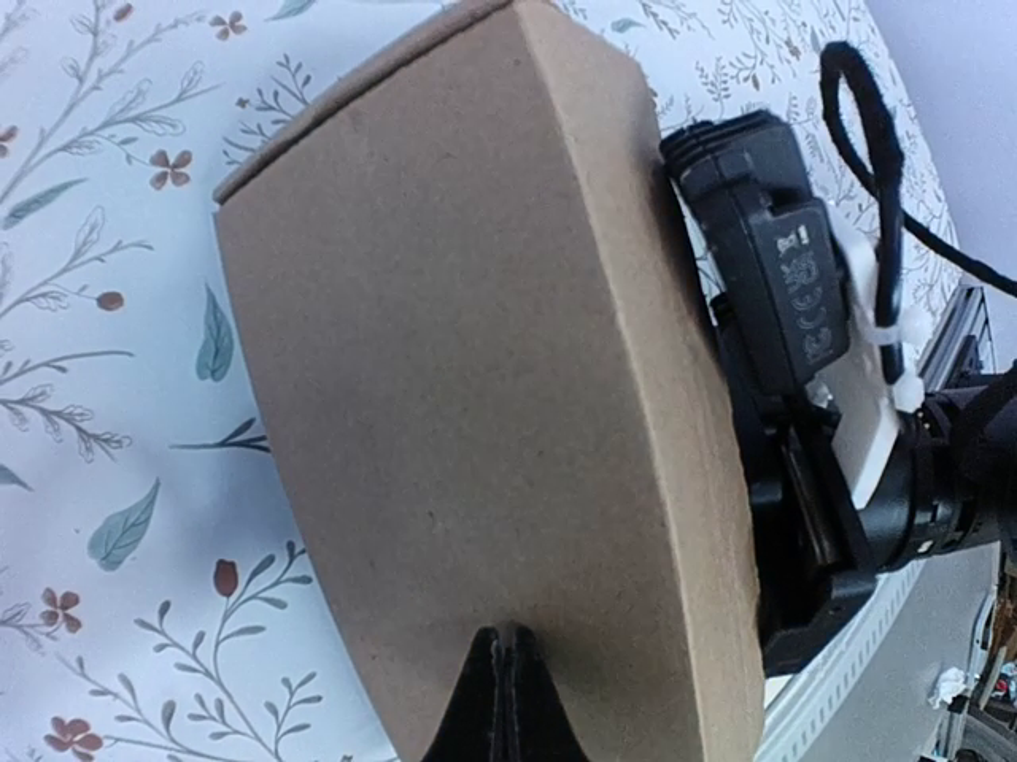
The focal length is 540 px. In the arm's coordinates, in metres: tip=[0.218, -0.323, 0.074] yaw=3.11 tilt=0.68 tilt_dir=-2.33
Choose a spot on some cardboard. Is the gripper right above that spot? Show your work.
Cardboard: pixel (488, 381)
Going straight down, the gripper lands at: (391, 556)
Offset right in the picture ≈ -0.008 m, after correcting for the viewing angle (in raw pixels, the point is right of the landing spot)
Offset up in the picture ≈ 0.051 m
Picture right, in the arm's axes = (cos(yaw), sin(yaw)) = (cos(3.11), sin(3.11)) = (-1.000, 0.032)
Picture up, in the arm's axes = (-sin(yaw), cos(yaw)) = (-0.032, -1.000)
Move = offset right · picture right + offset up · picture up = -0.008 · (-1.000, 0.032) + 0.051 · (-0.032, -1.000) = (0.006, -0.051) m
New position = tip + move = (0.218, -0.323) + (0.006, -0.051) = (0.224, -0.374) m
Distance to move = √(0.006² + (-0.051)²) = 0.051 m
Lined up (within 0.02 m)? 0.051 ≥ 0.02, so no
